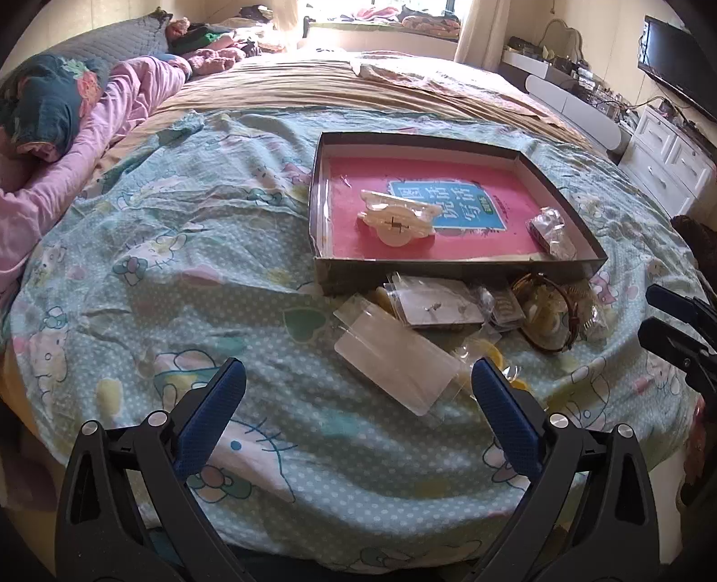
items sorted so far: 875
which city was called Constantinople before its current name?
Istanbul was formerly called Constantinople.

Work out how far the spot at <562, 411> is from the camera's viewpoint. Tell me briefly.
Looks like 0.152 meters.

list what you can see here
A bed with a patterned sheet, a shallow box, small plastic packets, pillows, a pink blanket, curtains, white drawers, a wall-mounted screen and black gripper arms.

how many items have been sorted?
875 items

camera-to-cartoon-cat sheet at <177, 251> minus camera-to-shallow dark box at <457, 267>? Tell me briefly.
Roughly 0.033 meters.

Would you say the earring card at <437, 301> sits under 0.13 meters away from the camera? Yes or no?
No

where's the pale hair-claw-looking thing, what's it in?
in the shallow open box

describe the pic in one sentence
A robot gripper's view of a bed in a bright bedroom, with an open shallow box and small packaged items lying on a patterned sheet.

